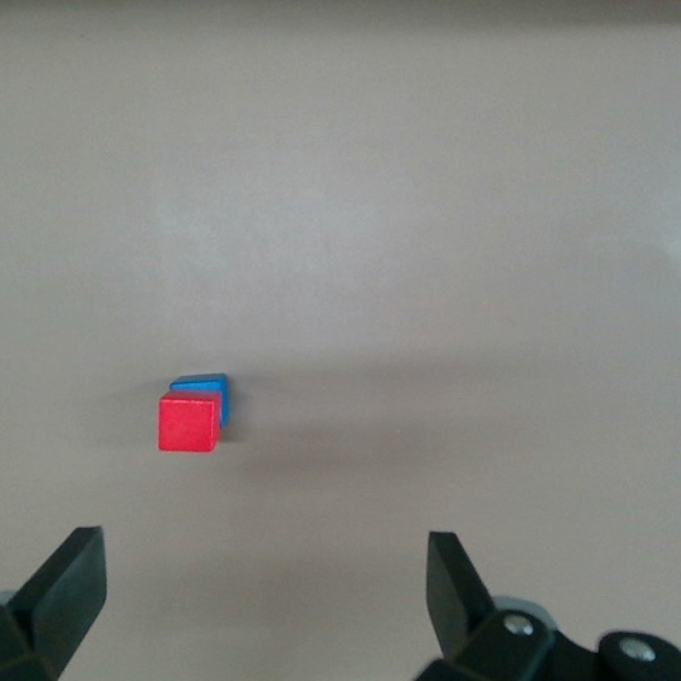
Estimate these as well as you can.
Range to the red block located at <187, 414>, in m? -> Around 0.489 m
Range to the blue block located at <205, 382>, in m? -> Around 0.541 m
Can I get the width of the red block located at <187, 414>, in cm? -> Around 5.3 cm
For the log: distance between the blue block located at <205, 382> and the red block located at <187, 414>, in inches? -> Around 2.3 in
